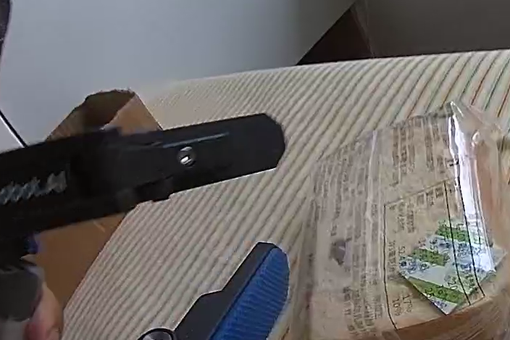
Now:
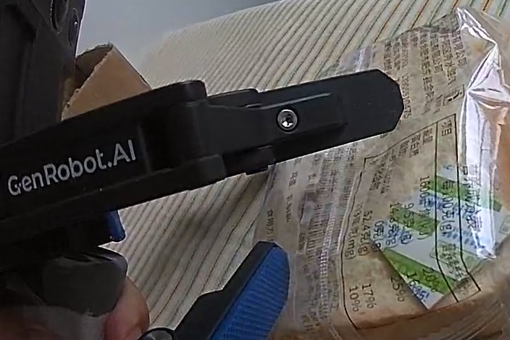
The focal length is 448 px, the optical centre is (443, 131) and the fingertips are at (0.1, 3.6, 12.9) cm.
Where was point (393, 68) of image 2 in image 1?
[401, 144]
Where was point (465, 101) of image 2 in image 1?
[463, 167]
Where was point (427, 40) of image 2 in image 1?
[429, 124]
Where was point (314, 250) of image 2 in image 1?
[358, 276]
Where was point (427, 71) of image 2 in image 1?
[429, 144]
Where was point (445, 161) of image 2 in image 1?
[452, 213]
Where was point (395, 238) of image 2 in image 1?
[415, 269]
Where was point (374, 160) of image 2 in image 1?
[393, 208]
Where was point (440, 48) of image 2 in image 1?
[439, 128]
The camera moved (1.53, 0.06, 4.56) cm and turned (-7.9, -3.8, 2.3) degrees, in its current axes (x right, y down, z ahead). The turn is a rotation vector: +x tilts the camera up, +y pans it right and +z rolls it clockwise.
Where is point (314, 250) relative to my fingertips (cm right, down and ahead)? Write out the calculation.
Match in image 1: (358, 276)
Lens distortion: small
With the camera's turn undone = (358, 276) rotated by (7.9, 3.8, -2.3) degrees = (395, 212)
Parallax in x = 395 - 314 = 81 px
Pixels from centre = 395 - 443 = -48 px
Depth = (focal length · move right - pixels from centre · move ahead) / parallax = (448 · 1.53 - (-48) · 4.56) / 81 = (685.44 - (-218.88)) / 81 = 904.32 / 81 = 11.2 cm
Right of the camera ≈ -3.4 cm
Down from the camera ≈ 3.2 cm
From the fingertips = (right, down, depth) - fingertips = (-3.4, 3.2, 11.2) - (0.1, 3.6, 12.9) = (-3.5, -0.4, -1.7) cm
If I closed now, would that point be between the fingertips? maybe
